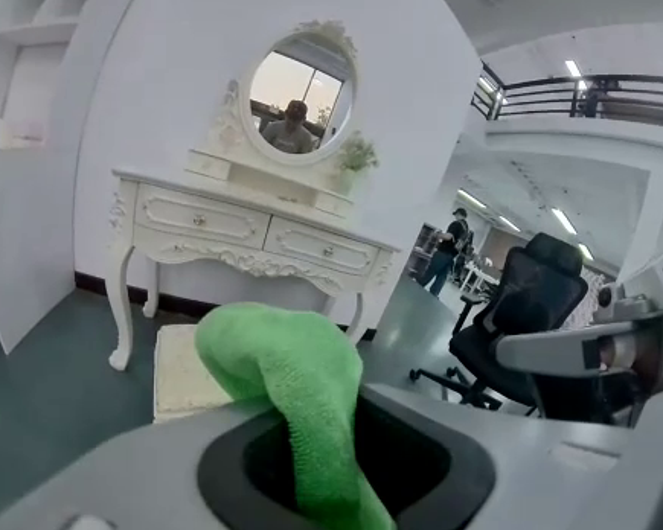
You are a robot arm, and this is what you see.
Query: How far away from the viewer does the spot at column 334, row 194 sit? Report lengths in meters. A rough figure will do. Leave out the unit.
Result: 1.02
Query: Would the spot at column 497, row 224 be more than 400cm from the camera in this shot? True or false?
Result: true
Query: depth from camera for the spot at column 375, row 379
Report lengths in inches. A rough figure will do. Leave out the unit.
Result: 49
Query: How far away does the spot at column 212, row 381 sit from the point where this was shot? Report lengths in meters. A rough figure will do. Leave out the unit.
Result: 0.43
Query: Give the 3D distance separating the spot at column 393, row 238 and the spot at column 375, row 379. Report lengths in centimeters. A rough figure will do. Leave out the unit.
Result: 86
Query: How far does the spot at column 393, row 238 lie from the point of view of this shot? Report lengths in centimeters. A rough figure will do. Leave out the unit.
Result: 136
